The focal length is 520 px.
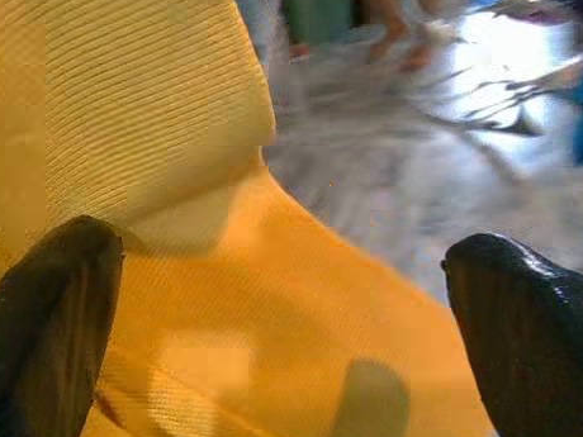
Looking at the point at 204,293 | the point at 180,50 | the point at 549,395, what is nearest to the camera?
the point at 549,395

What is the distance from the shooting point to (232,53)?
9.7 centimetres

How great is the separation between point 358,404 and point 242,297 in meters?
0.041

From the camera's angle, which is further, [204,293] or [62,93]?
[204,293]

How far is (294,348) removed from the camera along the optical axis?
0.130 m

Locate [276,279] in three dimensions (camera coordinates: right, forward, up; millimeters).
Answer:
(-4, 132, -16)

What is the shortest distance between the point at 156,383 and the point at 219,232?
3.8cm

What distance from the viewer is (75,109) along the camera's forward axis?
0.093m

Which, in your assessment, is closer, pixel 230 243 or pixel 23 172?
pixel 23 172

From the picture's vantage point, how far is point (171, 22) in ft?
0.306

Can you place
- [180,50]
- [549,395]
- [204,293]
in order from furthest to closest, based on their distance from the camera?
[204,293] → [180,50] → [549,395]

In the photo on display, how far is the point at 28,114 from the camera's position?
0.091 m

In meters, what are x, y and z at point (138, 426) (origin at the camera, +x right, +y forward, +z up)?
(-0.034, 0.110, -0.046)

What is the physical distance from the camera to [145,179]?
0.337ft

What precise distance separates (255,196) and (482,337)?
2.41 inches

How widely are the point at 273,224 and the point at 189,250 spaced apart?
23 millimetres

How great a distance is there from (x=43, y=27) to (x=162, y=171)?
3.3cm

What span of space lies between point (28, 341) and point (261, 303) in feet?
0.238

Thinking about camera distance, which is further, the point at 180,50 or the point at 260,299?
the point at 260,299

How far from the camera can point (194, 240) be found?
0.121 meters

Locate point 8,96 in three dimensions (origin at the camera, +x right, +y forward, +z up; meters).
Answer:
(-0.050, 0.087, 0.022)

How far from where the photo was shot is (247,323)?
0.127m

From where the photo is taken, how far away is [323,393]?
0.130 m
